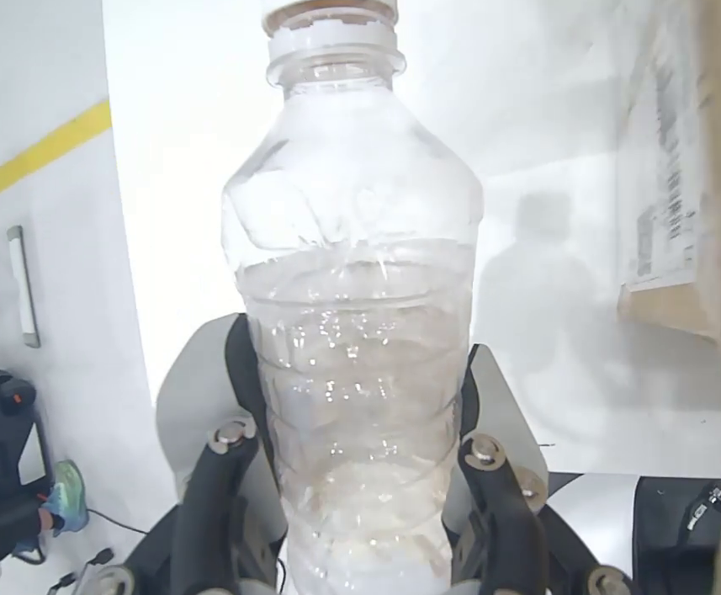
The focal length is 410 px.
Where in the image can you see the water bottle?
[345,225]

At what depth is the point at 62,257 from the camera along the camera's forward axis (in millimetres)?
1440

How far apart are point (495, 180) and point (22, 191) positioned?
1.91 metres

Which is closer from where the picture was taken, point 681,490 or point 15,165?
point 681,490

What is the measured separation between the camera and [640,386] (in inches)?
8.90

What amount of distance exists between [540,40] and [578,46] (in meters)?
0.02

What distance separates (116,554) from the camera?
4.404 feet

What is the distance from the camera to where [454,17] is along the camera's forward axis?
271 mm

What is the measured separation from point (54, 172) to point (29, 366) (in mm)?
764

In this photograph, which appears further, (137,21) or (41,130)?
(41,130)

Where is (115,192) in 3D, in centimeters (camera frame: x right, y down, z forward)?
(-78.2, -33.6, 131.4)

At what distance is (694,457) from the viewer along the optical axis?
0.21 metres

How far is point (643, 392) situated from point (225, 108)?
14.51 inches

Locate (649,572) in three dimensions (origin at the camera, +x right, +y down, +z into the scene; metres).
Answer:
(0.384, 0.359, 0.462)

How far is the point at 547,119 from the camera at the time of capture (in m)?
0.25

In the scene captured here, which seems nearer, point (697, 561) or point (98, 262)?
point (697, 561)

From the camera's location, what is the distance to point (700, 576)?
447 mm

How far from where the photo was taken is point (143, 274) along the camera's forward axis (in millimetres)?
396
